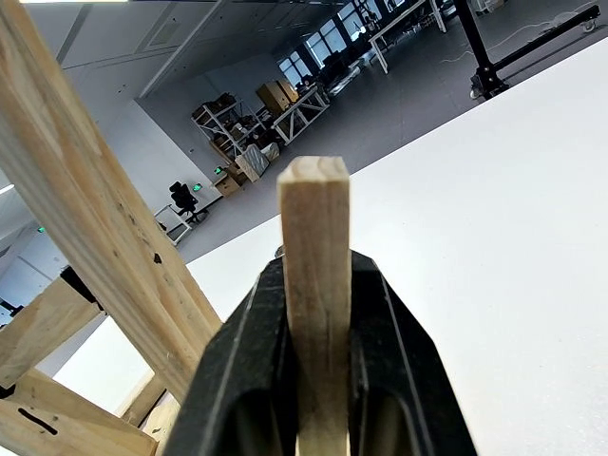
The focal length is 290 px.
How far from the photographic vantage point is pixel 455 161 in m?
0.275

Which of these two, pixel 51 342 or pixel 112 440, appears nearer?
pixel 51 342

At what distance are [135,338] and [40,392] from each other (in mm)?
101

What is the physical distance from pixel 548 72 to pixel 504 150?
12.4 centimetres

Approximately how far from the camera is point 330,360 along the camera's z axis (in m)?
0.062

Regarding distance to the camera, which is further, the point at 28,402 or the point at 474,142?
the point at 474,142

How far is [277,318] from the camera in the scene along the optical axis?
0.061 metres

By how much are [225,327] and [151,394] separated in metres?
0.294

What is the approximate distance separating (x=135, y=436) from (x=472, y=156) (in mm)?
350

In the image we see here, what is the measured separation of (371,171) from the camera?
0.377 meters

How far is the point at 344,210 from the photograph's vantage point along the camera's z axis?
2.17 inches

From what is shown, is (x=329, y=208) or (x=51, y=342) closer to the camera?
(x=329, y=208)

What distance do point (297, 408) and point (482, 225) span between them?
0.189m

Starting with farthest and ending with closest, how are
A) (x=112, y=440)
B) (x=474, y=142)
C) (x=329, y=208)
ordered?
(x=474, y=142) > (x=112, y=440) > (x=329, y=208)

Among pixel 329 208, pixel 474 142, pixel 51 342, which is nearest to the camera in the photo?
pixel 329 208

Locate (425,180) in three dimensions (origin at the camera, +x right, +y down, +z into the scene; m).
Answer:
(0.111, -0.062, 0.284)

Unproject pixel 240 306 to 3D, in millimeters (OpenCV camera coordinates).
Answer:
(-16, 14, 66)

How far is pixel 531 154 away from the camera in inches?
8.75

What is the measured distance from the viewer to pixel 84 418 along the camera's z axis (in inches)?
6.88

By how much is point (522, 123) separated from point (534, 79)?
0.080 metres

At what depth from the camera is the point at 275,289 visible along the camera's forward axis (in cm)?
6.9

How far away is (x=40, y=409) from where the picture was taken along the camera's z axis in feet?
0.518

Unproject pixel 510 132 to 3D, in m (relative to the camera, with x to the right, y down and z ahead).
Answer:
(0.176, -0.099, 0.256)
